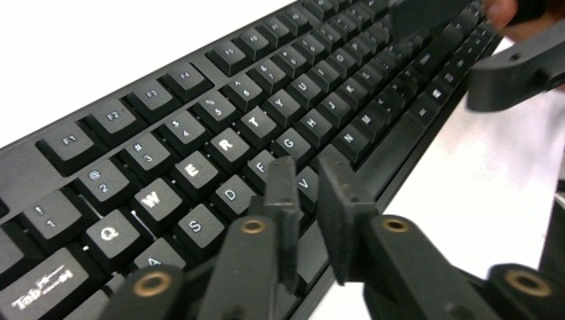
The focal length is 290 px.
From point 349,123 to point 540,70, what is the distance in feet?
0.27

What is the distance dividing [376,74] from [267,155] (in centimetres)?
9.7

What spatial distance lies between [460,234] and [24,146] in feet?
0.70

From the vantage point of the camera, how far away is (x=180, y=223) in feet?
0.36

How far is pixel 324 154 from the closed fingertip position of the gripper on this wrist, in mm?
33

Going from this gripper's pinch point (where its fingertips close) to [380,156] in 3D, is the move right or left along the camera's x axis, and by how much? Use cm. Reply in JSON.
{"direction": "right", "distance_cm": 4.2}

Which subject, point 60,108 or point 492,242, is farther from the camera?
point 492,242

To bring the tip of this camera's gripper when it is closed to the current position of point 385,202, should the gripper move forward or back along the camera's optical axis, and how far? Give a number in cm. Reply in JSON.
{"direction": "forward", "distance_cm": 3.2}

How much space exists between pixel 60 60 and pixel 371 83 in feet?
0.56

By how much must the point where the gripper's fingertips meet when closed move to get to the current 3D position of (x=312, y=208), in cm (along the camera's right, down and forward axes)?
(0.2, 1.3, 0.6)

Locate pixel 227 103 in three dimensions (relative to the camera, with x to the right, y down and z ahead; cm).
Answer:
(-2.6, -2.7, 13.9)

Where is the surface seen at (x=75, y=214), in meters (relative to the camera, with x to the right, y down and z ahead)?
(-0.073, 0.019, 0.102)

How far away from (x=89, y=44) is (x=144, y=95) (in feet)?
0.21

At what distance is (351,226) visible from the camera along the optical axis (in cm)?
7.4

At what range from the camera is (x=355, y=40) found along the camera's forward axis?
19.1 cm

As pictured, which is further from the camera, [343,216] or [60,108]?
[60,108]

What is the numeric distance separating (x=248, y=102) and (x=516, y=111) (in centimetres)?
23.1

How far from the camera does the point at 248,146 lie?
0.437 feet

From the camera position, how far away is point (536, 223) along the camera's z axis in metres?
0.18

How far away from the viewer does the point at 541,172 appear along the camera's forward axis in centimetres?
20.8

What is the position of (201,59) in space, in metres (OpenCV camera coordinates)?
(-0.041, -0.052, 0.150)

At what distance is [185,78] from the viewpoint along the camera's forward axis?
138 millimetres

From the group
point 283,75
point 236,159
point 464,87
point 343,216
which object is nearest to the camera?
point 343,216

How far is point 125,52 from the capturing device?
16.1 centimetres

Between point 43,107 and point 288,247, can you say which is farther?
point 43,107

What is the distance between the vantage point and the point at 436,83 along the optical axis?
0.20 meters

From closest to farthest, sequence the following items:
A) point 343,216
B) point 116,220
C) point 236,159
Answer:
point 343,216
point 116,220
point 236,159
